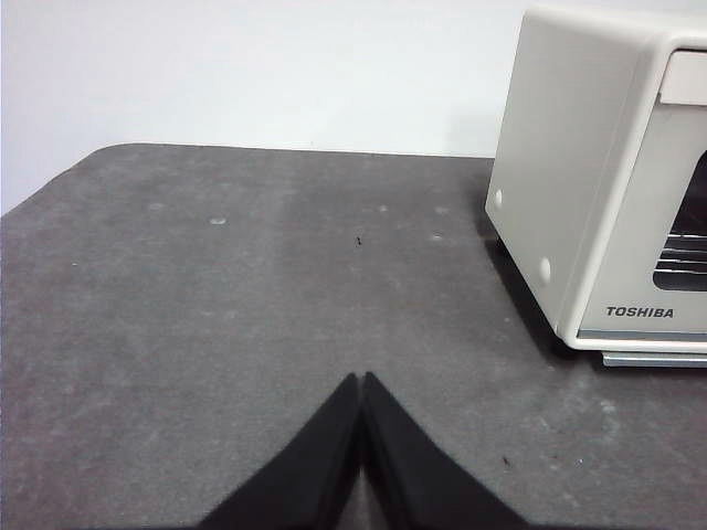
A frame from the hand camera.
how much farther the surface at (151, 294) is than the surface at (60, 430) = 0.116 metres.
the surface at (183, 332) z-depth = 0.350 metres.
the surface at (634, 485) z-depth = 0.260 metres.
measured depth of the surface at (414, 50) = 0.666 metres.
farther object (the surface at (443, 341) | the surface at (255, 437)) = The surface at (443, 341).
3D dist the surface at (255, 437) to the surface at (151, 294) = 0.171 metres.
